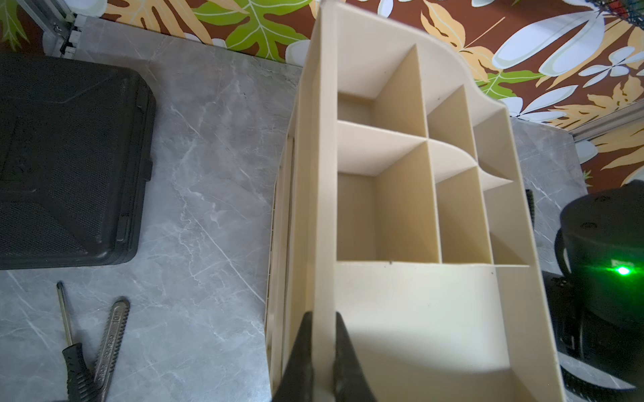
Input: Is a right pan the correct fix for the black plastic case at (77, 109) being off-centre?
Output: no
Input: I want a half-size crop that includes the black plastic case at (77, 109). Which half do I discard, right or left?
Output: right
